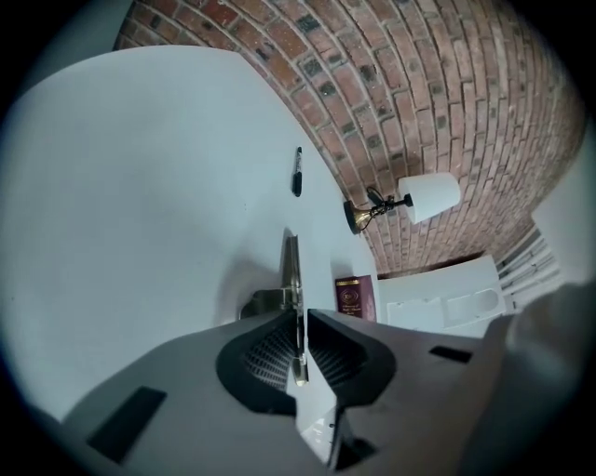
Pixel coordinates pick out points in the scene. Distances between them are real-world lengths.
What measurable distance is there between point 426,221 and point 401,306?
112.7 cm

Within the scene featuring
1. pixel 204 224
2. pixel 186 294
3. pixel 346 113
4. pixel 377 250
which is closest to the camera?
pixel 186 294

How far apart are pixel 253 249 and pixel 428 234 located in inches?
39.67

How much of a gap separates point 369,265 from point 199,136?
769 mm

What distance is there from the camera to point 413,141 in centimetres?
31.2

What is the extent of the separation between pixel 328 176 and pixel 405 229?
0.586 metres

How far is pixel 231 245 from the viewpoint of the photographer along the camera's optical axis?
0.103 metres

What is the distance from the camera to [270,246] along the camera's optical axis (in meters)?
0.139

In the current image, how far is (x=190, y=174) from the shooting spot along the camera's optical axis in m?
0.084

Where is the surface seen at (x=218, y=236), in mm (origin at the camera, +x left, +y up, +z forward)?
(61, 1, 96)

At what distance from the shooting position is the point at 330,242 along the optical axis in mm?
277

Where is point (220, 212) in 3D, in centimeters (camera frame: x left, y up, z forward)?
(6.3, 2.1, 10.1)

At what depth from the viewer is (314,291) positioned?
0.606 ft

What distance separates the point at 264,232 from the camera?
13.7 cm

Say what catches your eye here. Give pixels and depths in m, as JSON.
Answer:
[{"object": "pen", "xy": [298, 175], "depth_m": 0.210}]

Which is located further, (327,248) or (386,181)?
(386,181)

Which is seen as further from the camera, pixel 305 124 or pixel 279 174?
pixel 305 124

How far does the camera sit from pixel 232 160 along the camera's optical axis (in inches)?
4.73
